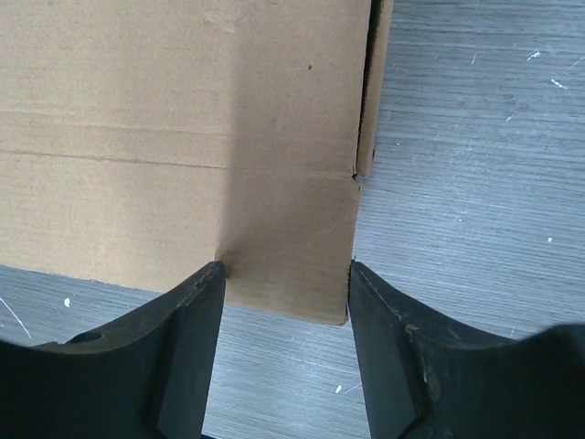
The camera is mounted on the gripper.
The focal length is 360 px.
depth at pixel (495, 104) (m) = 0.177
depth at pixel (325, 101) (m) = 0.126
depth at pixel (363, 283) (m) = 0.116
depth at pixel (579, 133) (m) = 0.174
depth at pixel (310, 390) (m) = 0.274
depth at pixel (513, 226) (m) = 0.197
